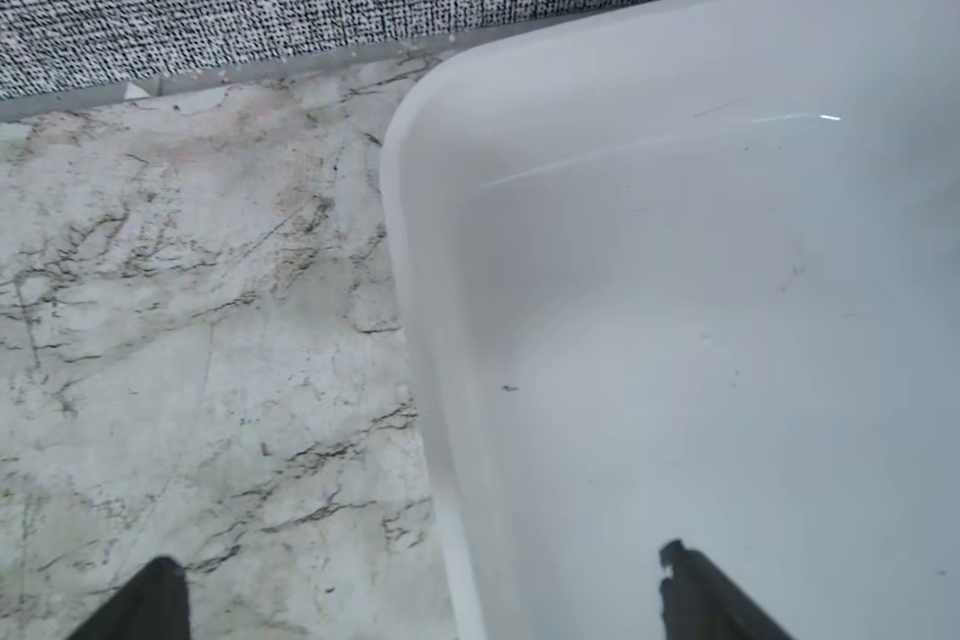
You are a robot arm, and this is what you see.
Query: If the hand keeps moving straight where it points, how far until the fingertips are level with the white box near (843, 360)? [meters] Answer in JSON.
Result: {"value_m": 0.133}
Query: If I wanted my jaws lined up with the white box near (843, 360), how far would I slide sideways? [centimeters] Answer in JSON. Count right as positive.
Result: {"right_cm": 17.9}
